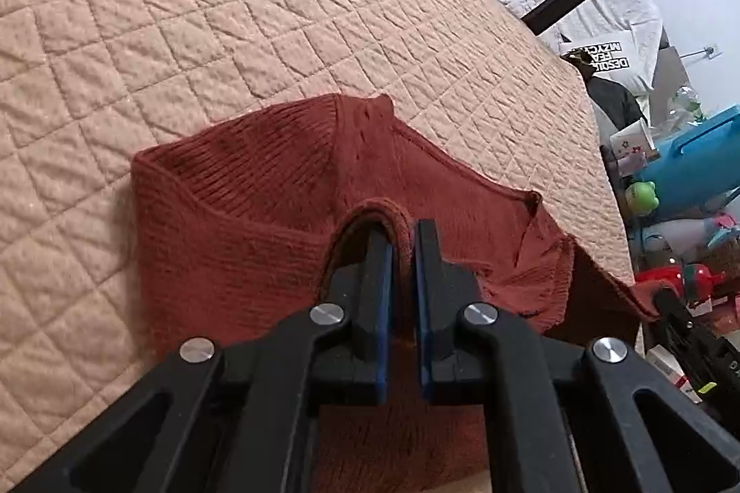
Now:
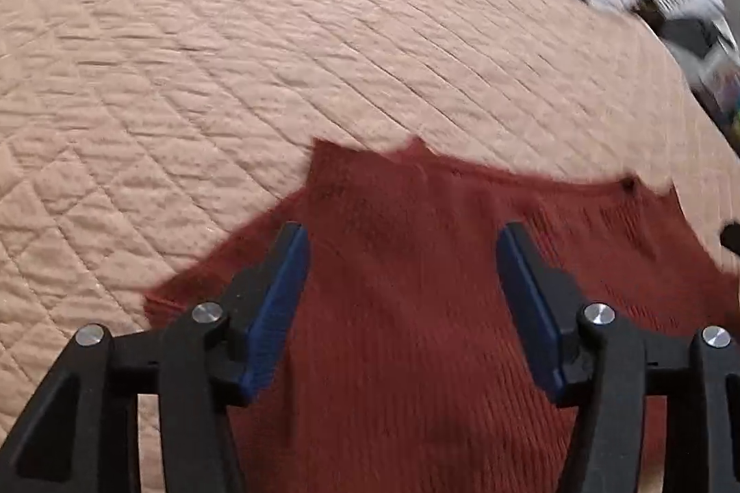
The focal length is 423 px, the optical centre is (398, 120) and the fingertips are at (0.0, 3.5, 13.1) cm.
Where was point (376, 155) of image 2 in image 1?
[349, 99]
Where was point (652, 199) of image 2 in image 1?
[547, 220]
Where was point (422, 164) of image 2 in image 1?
[384, 121]
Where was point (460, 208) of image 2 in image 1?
[402, 168]
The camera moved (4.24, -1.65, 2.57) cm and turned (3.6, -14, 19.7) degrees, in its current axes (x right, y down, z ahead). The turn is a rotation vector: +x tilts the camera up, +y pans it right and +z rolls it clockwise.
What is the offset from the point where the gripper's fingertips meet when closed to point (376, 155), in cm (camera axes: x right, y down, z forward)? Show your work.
Match in image 1: (349, 99)
Lens distortion: small
With the camera's turn undone = (349, 99) rotated by (-3.6, 14, -19.7) degrees = (451, 125)
Disparity in x = 451 - 376 = 75 px
Pixels from centre = 451 - 398 = 53 px
Depth = (focal length * move right - pixels from centre * move ahead) / disparity = (423 * 4.24 - 53 * 2.57) / 75 = (1793.52 - 136.21) / 75 = 1657.31 / 75 = 22.1 cm
Right of the camera = (x - centre x) * depth / focal length = (376 - 398) * 22.1 / 423 = -1.1 cm
Down from the camera = (y - centre y) * depth / focal length = (155 - 120) * 22.1 / 423 = 1.8 cm
From the fingertips = (right, down, depth) - fingertips = (-1.1, 1.8, 22.1) - (0.0, 3.5, 13.1) = (-1.1, -1.7, 9.0) cm
Between the fingers? no
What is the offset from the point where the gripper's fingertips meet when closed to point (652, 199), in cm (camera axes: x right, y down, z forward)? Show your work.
Match in image 1: (547, 220)
Lens distortion: too large to triangulate
Estimated depth ~ 28.4 cm
Right of the camera ~ 19.9 cm
Down from the camera ~ 6.2 cm
From the fingertips = (right, down, depth) - fingertips = (19.9, 6.2, 28.4) - (0.0, 3.5, 13.1) = (19.9, 2.7, 15.3) cm
Between the fingers? no
